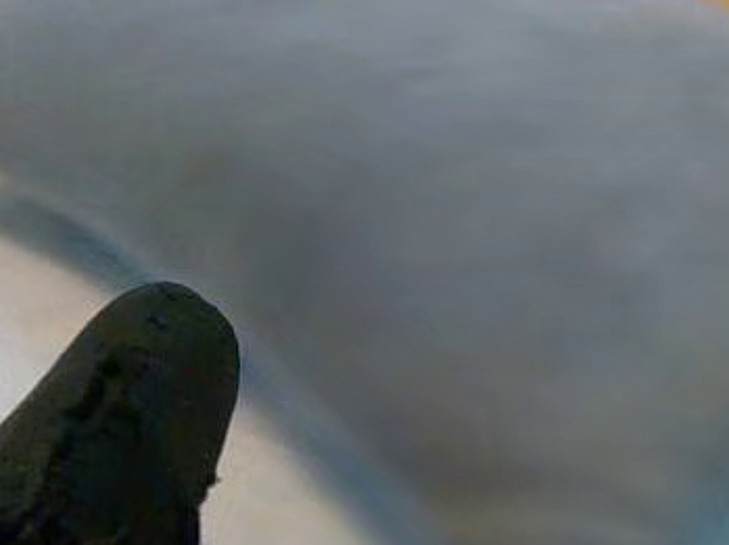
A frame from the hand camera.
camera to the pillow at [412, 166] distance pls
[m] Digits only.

0.229

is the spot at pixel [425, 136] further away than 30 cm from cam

no

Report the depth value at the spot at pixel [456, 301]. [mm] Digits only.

211

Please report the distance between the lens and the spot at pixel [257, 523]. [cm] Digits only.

29.5

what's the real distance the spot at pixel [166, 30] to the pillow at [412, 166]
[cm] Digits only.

11.8

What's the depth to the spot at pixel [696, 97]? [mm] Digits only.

237

